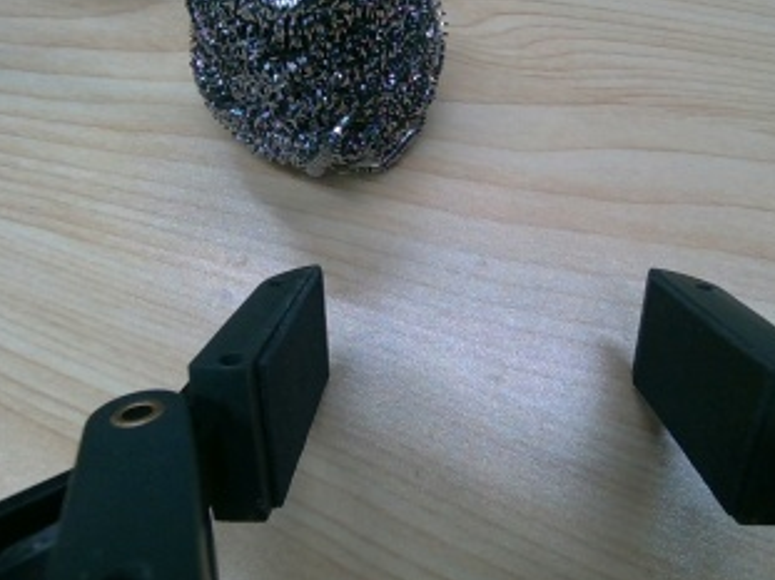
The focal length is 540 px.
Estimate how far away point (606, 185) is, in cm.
13.3
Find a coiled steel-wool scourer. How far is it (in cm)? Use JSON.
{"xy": [315, 58], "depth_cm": 10.0}
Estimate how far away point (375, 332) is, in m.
0.11
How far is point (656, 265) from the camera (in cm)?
12.2
